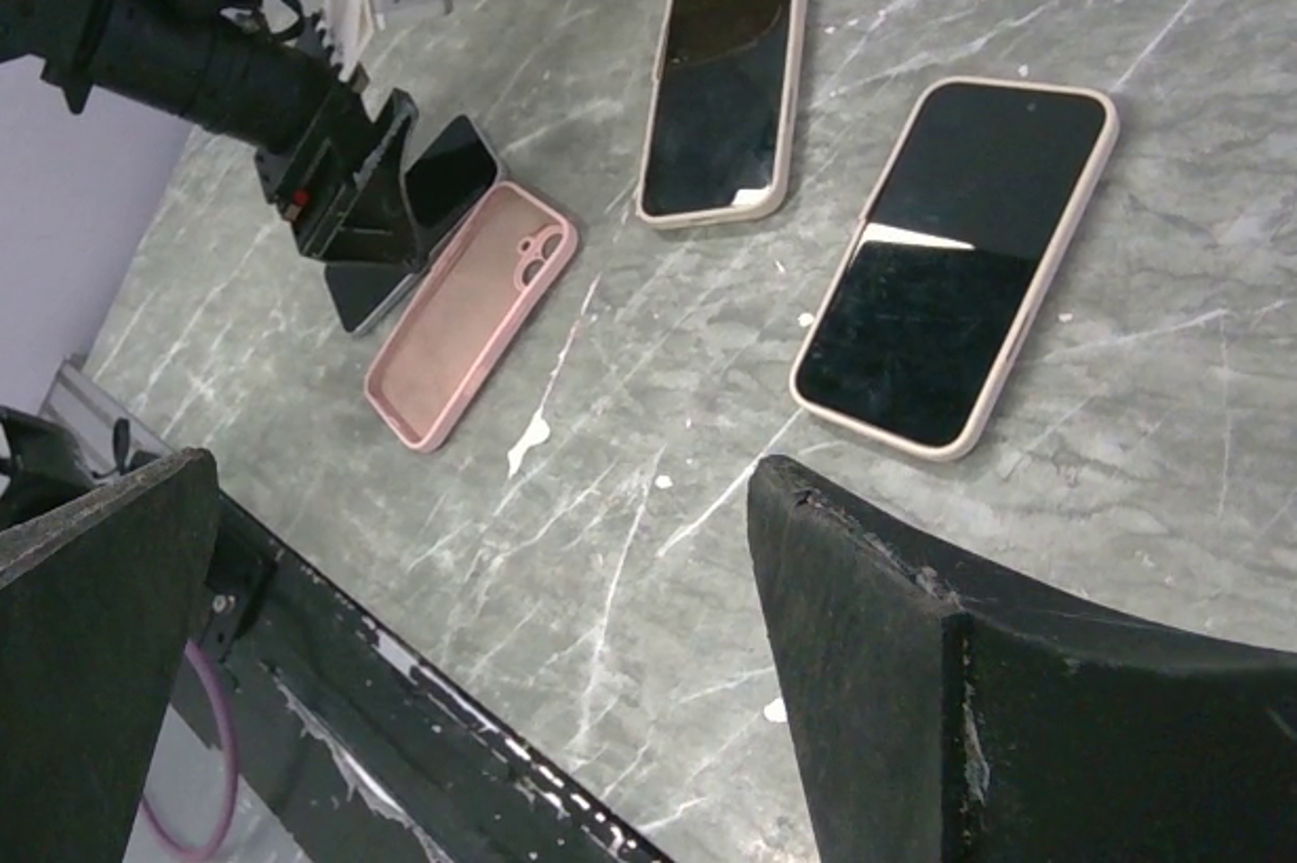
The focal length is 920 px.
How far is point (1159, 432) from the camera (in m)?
0.302
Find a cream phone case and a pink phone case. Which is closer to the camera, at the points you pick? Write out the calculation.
Cream phone case: pixel (839, 419), depth ≈ 35.9 cm
Pink phone case: pixel (510, 251), depth ≈ 51.8 cm
Compare the depths: 35.9 < 51.8
Closer to the camera: cream phone case
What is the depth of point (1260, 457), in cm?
28.3
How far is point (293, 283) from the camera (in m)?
0.642
